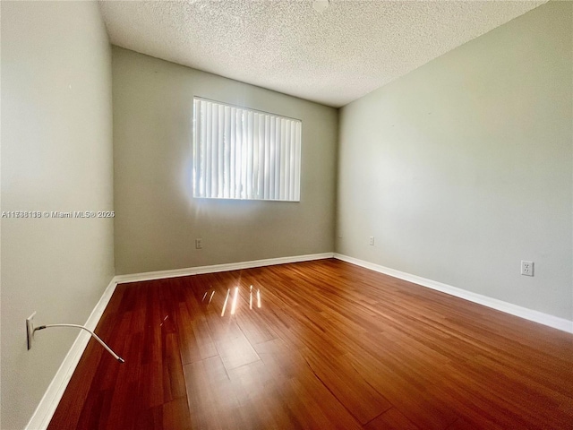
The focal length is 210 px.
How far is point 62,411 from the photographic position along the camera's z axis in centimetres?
86

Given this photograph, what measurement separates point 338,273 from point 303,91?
2673 mm

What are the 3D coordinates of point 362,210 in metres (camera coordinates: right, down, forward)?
(1.18, -0.06, 3.33)

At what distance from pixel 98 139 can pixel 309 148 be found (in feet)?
8.73

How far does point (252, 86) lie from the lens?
2.98 metres

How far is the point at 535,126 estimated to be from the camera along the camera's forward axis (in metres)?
1.74

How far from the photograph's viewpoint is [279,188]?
3.29 metres

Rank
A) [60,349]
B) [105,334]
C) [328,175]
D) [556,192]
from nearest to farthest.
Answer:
[60,349] → [105,334] → [556,192] → [328,175]

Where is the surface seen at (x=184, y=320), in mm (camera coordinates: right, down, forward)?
(-759, 786, 1596)

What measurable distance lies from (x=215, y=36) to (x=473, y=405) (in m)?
3.20

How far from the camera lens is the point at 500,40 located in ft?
6.24

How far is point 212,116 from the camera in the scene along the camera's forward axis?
2746 mm

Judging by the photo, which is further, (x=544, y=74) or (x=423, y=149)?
(x=423, y=149)

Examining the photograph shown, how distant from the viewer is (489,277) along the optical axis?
199 centimetres

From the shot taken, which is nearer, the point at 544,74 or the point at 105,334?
the point at 105,334

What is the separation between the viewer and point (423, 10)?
1.75 meters

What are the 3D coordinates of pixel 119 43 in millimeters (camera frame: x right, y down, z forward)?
(-1756, -1803, 2246)

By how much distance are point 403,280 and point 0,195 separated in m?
3.17

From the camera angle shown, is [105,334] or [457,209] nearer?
[105,334]

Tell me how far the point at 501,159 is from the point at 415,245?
3.83 feet

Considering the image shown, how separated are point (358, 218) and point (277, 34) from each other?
2.54 m

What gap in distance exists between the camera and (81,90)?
1334 mm

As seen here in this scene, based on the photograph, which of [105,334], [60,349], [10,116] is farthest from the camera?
[105,334]
